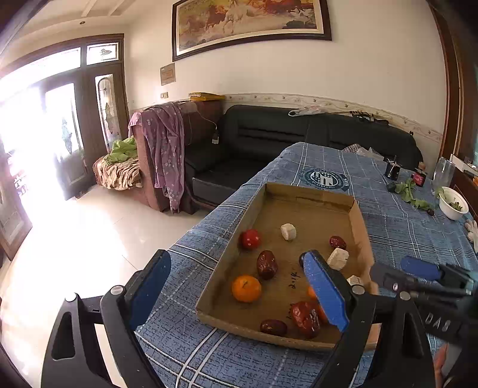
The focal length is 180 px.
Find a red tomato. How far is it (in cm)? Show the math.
Pixel: (249, 237)
Edge pixels: (247, 230), (253, 249)
Apparent size = √((253 - 247)² + (249 - 230)²) = 20 px
Real size ≈ 3.0 cm
Depth = focal length × real size / apparent size = 180 × 3.0 / 20 = 27.0 cm
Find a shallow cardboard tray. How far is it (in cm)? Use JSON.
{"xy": [319, 214], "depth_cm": 34.5}
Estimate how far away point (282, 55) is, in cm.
127.9
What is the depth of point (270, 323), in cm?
16.5
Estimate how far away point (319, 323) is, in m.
0.151
